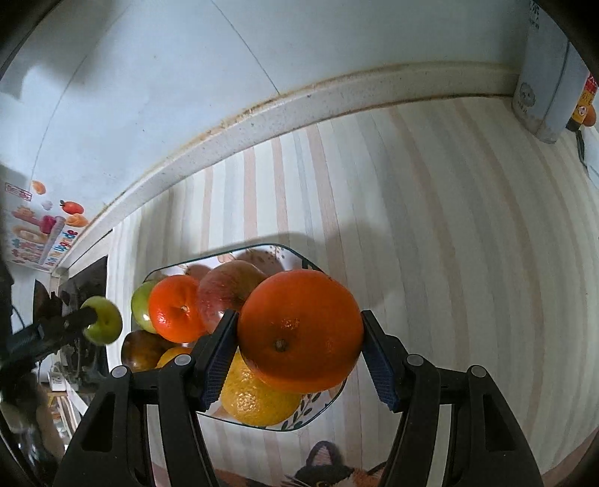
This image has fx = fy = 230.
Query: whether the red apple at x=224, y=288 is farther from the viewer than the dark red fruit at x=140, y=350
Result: no
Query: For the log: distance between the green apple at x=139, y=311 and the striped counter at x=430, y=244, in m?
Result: 0.284 meters
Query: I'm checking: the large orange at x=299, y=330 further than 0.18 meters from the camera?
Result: no
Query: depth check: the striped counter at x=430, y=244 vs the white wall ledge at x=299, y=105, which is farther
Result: the white wall ledge
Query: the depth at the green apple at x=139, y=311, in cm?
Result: 19.7 centimeters
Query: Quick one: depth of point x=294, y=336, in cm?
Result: 8.7 centimeters
